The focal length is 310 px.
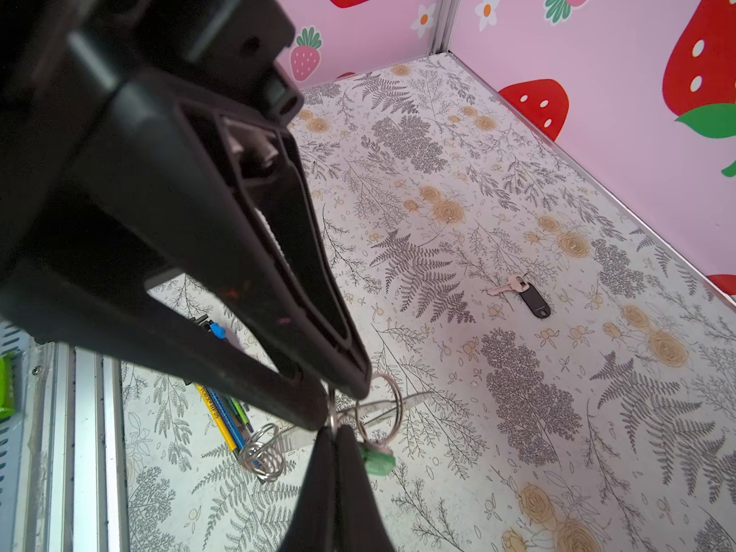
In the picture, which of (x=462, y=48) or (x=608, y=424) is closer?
(x=608, y=424)

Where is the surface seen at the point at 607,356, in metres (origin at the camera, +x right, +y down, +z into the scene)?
(0.272, 0.086, 0.388)

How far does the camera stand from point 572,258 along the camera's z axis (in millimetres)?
451

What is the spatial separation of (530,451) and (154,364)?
366 mm

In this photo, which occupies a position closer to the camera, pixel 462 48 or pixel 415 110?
pixel 415 110

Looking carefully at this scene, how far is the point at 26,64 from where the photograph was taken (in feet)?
0.155

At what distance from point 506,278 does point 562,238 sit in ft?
0.370

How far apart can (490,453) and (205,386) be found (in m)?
0.330

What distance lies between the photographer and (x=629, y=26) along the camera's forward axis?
451 millimetres

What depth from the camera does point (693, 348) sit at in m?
0.401

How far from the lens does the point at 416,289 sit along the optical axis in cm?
41.0

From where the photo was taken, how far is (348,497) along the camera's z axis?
0.220 ft

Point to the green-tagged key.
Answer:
(375, 459)

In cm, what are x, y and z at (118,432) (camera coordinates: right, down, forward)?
(-26.4, 15.5, 30.5)

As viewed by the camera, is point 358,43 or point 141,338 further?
point 358,43

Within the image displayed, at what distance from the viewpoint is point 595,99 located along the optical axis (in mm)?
517

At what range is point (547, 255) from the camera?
0.451 metres

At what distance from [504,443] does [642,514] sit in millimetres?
124
